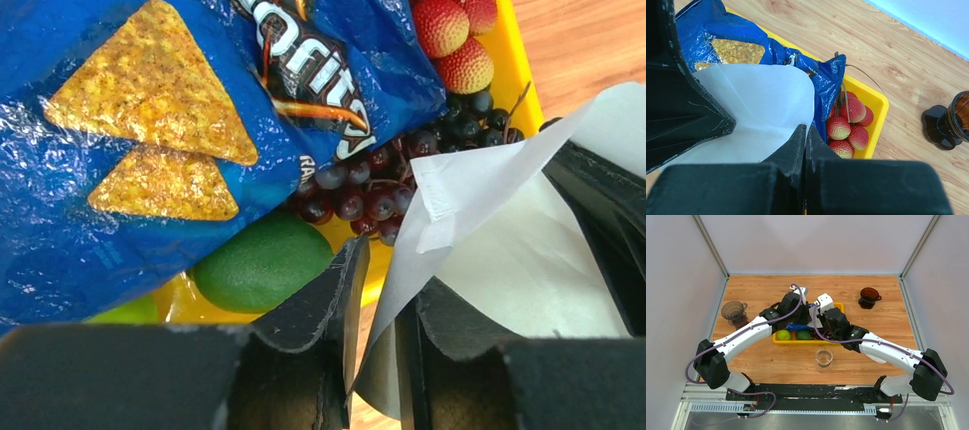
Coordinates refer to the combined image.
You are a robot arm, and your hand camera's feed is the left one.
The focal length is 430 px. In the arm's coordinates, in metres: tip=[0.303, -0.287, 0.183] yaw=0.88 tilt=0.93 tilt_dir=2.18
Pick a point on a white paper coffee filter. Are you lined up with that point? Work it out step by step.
White paper coffee filter: pixel (518, 253)
Where the gripper would land, going straight down: (308, 221)
Offset right in the picture ≈ 0.049 m
Offset up in the picture ≈ -0.002 m
Picture right, in the arm's axes = (cos(yaw), sin(yaw)) = (cos(0.88), sin(0.88)) = (0.637, 0.771)
Picture up, in the arm's axes = (-sin(yaw), cos(yaw)) = (-0.771, 0.637)
Move = offset right × picture right + offset up × picture up = 0.049 × (0.637, 0.771) + (-0.002) × (-0.771, 0.637) = (0.033, 0.037) m
New position = tip + move = (0.303, -0.287) + (0.033, 0.037) = (0.336, -0.250) m
Distance to move = √(0.033² + 0.037²) = 0.050 m
Lined up (within 0.02 m)? 0.050 ≥ 0.02, so no
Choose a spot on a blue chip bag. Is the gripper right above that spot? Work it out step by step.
Blue chip bag: pixel (151, 102)
Where the gripper would land, going straight down: (308, 221)
Offset right in the picture ≈ -0.078 m
Offset up in the picture ≈ 0.052 m
Picture right, in the arm's axes = (cos(yaw), sin(yaw)) = (cos(0.88), sin(0.88)) = (0.637, 0.771)
Picture up, in the arm's axes = (-sin(yaw), cos(yaw)) = (-0.771, 0.637)
Move = offset right × picture right + offset up × picture up = -0.078 × (0.637, 0.771) + 0.052 × (-0.771, 0.637) = (-0.090, -0.027) m
New position = tip + move = (0.303, -0.287) + (-0.090, -0.027) = (0.213, -0.314) m
Distance to move = √((-0.090)² + (-0.027)²) = 0.094 m
Lined up (within 0.02 m)? 0.094 ≥ 0.02, so no
